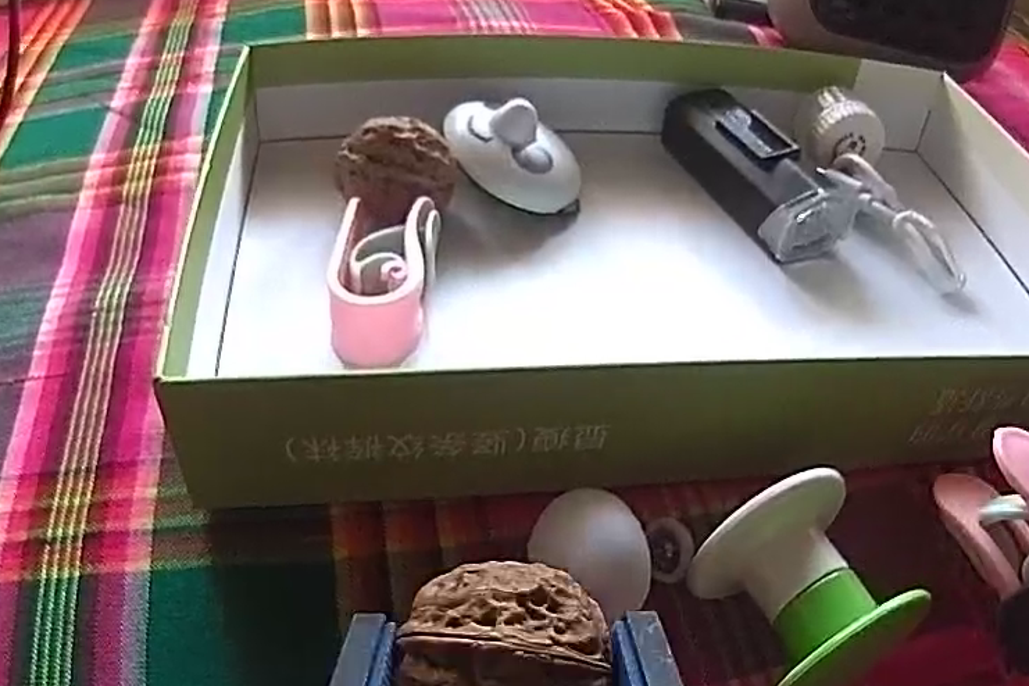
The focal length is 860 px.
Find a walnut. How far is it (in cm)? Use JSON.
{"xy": [503, 658], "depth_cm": 10.6}
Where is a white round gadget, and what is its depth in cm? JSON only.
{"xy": [513, 159], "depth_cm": 22.0}
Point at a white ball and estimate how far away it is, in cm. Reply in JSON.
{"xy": [593, 547], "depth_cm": 13.9}
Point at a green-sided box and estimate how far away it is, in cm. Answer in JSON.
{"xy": [642, 422], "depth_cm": 15.7}
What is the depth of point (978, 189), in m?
0.251
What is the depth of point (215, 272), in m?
0.187
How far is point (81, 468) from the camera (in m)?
0.169
